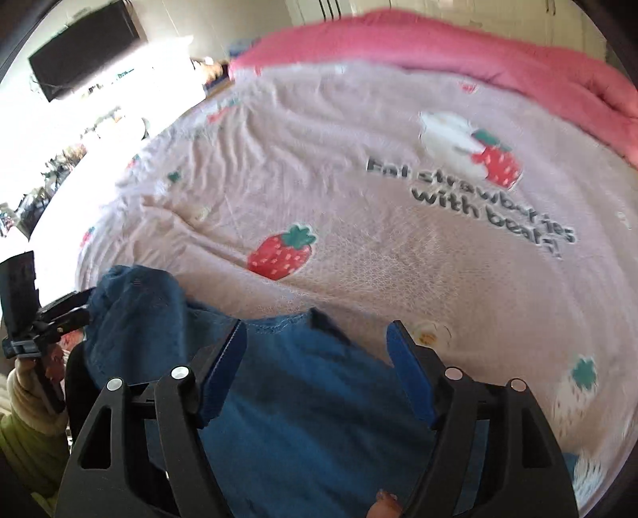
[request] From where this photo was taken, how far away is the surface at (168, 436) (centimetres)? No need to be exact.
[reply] The camera is 4cm from the surface at (168, 436).
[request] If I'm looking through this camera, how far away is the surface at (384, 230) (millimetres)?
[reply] 214mm, roughly.
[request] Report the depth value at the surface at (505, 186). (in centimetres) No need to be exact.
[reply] The depth is 20cm.
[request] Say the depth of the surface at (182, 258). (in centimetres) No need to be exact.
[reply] About 26cm.
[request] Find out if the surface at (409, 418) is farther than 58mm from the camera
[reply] Yes
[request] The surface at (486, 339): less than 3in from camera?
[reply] No
